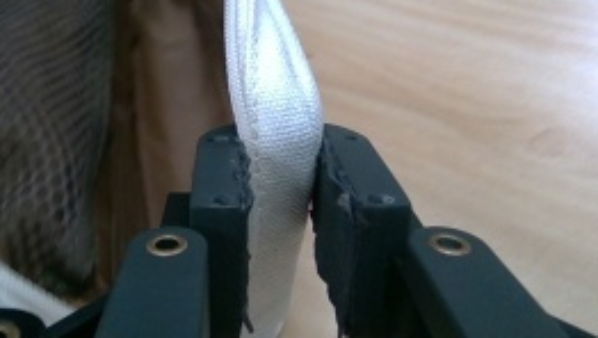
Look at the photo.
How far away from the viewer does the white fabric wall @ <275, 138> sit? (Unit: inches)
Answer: The white fabric wall @ <275, 138> sits about 3.7 inches away.
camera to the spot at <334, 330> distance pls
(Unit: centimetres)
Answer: Depth: 16.6 centimetres.
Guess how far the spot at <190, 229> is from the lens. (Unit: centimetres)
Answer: I'd estimate 7.4 centimetres.
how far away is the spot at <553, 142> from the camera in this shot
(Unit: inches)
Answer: Estimated at 7.8 inches.
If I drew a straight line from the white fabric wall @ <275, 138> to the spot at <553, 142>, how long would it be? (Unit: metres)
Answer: About 0.143 metres.
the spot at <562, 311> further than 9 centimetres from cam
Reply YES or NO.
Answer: YES
